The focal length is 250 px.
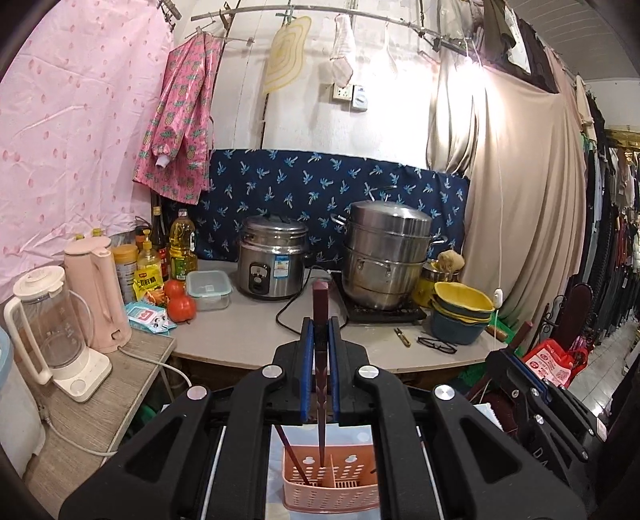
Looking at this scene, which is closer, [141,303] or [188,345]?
[188,345]

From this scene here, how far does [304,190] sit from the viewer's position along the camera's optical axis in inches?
38.50

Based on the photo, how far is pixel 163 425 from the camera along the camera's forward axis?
0.155 feet

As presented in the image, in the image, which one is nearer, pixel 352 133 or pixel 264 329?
pixel 264 329

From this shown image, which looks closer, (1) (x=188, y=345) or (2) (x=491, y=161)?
(1) (x=188, y=345)

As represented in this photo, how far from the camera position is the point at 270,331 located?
657 mm

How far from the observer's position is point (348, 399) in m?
0.07

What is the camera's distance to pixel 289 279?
0.82m

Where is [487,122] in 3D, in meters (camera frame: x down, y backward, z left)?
(-0.602, -0.770, -0.732)

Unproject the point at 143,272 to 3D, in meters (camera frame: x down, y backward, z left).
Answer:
(0.039, -0.614, 0.543)

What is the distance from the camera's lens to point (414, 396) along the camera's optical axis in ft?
0.23

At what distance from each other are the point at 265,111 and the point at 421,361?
1.15 meters

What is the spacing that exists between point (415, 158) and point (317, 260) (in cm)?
70.1

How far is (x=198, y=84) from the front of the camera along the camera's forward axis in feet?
2.24

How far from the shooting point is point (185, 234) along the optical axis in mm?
765

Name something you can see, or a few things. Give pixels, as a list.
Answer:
- pink utensil basket (329, 485)

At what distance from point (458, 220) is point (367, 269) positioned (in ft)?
1.91

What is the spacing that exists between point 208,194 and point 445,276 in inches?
40.74
